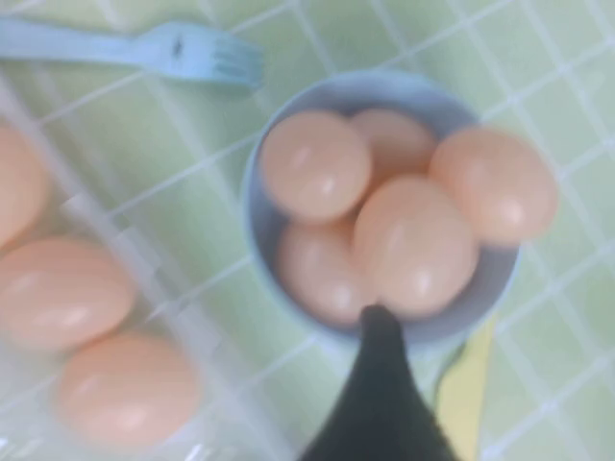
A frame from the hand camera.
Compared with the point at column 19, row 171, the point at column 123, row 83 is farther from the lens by 0.051 m.
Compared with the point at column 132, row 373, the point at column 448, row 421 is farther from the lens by 0.064 m.
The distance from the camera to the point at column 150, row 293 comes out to 0.256 m.
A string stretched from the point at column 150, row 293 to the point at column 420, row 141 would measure 0.134 m.
